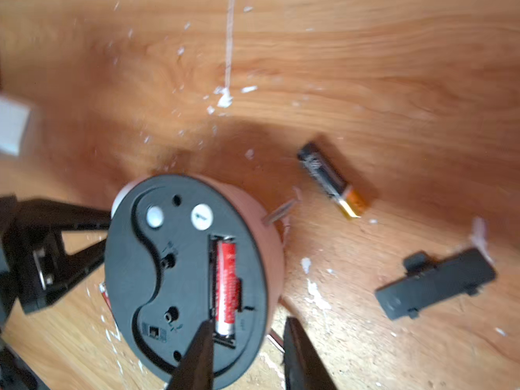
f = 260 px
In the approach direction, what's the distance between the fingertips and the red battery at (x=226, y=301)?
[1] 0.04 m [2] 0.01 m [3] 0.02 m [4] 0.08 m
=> [1]
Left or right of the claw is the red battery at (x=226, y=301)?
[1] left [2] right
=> [1]
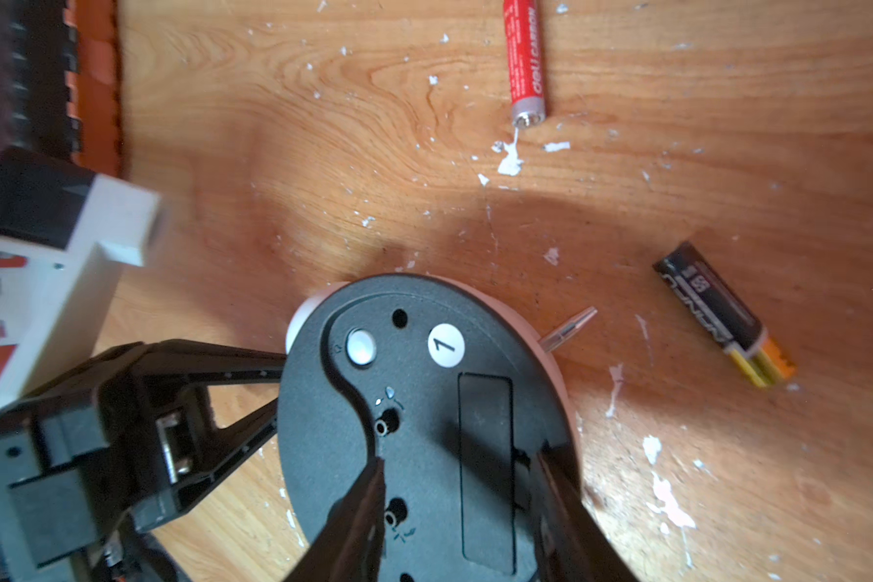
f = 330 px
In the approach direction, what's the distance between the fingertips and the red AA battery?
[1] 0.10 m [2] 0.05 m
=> [1]
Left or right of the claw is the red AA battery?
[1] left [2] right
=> [2]
